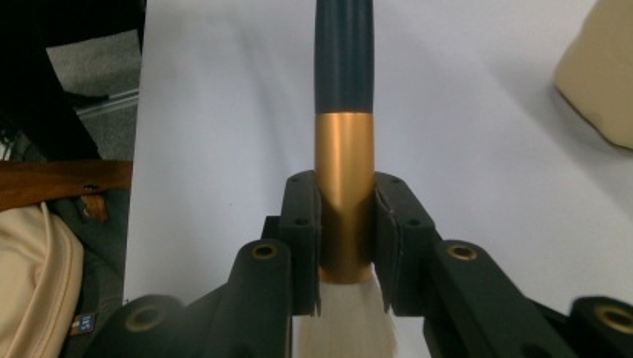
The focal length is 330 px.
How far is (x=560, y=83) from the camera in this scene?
224 millimetres

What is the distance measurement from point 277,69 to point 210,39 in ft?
0.278

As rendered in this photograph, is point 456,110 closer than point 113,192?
Yes

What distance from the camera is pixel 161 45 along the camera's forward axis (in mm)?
309

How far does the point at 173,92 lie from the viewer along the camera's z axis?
0.269 meters

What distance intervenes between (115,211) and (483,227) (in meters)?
0.309

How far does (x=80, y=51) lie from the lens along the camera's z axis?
1475mm

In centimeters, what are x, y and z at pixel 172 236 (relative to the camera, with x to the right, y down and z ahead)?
(-8.6, 3.4, 19.7)

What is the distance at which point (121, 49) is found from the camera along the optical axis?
1.445 meters

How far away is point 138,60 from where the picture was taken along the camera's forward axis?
1.384 m

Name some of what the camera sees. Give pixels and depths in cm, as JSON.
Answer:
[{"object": "copper ferrule", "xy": [343, 179], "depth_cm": 7.8}, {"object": "tan bag", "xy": [26, 286], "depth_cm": 22.4}]

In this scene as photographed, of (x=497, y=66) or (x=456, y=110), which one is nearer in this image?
(x=456, y=110)

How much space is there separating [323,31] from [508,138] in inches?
7.33

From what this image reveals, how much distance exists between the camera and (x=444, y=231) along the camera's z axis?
0.184 meters

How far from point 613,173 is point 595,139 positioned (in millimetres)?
26

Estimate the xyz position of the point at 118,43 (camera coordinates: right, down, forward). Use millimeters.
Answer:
(-891, -609, 1473)

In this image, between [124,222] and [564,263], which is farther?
[124,222]

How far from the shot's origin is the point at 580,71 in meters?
0.206
